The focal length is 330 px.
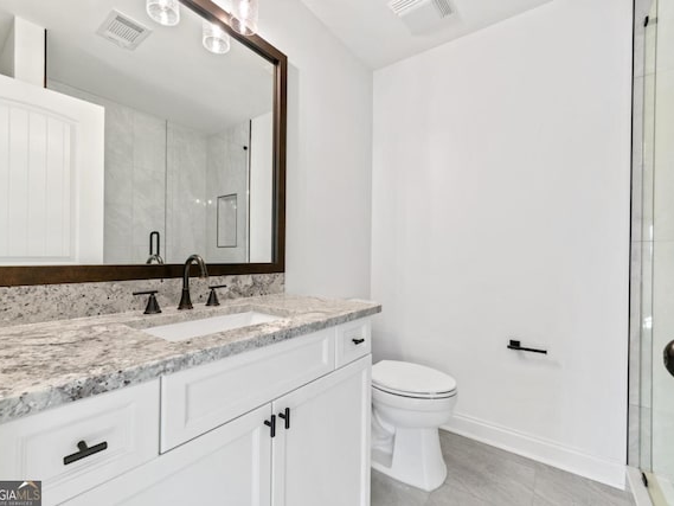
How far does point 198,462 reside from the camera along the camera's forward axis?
72 centimetres

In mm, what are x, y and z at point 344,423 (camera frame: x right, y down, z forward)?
(26, 591, 1147)

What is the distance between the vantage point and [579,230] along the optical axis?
163cm

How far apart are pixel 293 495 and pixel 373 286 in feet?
5.05

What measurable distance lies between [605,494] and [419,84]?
240 cm

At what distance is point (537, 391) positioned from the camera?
5.74 ft

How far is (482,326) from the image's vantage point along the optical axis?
191 centimetres

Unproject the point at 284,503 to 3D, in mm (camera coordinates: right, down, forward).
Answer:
(-144, 695, 925)

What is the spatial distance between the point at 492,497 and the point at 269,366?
131cm

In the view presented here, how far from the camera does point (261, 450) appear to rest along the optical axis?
2.79 ft

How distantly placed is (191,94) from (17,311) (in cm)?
94

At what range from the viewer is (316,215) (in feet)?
6.23

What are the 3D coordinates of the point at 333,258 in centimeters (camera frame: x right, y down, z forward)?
(-2, 4, 202)

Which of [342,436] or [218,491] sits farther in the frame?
[342,436]

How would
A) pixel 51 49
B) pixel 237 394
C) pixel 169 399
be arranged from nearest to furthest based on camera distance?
pixel 169 399 → pixel 237 394 → pixel 51 49

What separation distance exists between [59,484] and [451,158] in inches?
82.8

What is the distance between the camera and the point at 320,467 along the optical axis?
1.05 m

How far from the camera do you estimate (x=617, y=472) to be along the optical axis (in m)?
1.53

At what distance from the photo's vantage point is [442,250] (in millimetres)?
2055

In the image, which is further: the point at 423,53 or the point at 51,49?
the point at 423,53

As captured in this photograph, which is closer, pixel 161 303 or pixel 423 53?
pixel 161 303

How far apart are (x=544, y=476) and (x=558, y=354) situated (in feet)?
1.94

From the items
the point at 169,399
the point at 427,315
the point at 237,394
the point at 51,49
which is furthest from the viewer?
the point at 427,315
